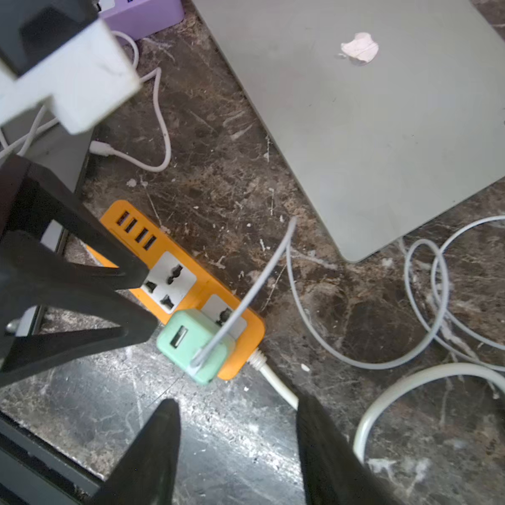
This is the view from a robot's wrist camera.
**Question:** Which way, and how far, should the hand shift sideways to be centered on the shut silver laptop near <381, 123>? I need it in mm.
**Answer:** Roughly 120 millimetres to the right.

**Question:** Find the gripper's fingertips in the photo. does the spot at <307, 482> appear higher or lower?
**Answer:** In the photo, the spot at <307, 482> appears lower than the gripper's fingertips.

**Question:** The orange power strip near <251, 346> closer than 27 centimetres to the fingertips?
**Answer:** Yep

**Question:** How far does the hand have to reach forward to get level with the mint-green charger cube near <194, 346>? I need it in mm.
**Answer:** Approx. 61 millimetres.

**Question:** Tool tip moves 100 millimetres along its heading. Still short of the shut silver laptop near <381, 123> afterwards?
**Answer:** Yep

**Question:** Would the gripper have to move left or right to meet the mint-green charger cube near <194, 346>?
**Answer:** Going by the photo, left.

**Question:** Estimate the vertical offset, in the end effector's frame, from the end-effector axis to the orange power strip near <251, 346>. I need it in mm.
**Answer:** In gripper coordinates, the vertical correction needed to align with the orange power strip near <251, 346> is 61 millimetres down.

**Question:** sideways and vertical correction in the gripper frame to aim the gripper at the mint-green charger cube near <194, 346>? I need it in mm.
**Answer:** It's 27 millimetres to the left and 32 millimetres down in the gripper's frame.

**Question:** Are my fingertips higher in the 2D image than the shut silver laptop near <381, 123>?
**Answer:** Nope.

